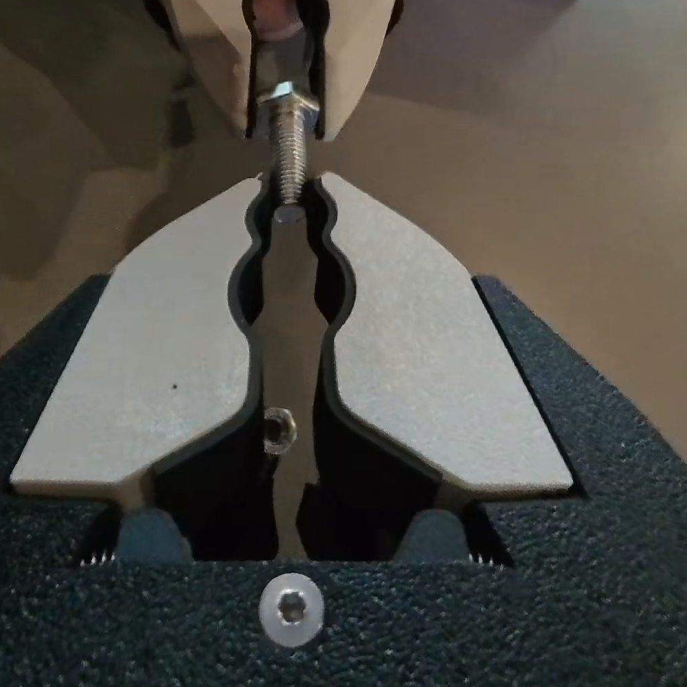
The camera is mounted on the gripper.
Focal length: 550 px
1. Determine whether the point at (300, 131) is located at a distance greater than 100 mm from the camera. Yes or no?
yes
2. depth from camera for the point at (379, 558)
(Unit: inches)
9.3 in
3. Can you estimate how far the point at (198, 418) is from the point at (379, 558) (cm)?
18.1 cm
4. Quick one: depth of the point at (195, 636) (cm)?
5.2 cm
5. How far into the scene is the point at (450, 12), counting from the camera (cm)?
32.4 cm
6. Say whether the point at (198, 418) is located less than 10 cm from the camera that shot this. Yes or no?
yes
